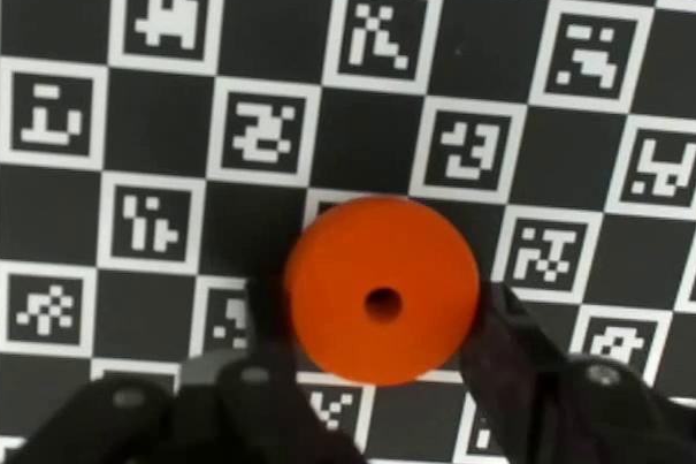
Horizontal direction for moving the orange disc to the checkered board at <117, 27>? (left/right)
Left
which way does the checkered board at <117, 27> move in the image to get to the orange disc, up or down?
Down
Do you think the orange disc is narrow enough for the gripper fingers if they open to 80 mm?
Yes
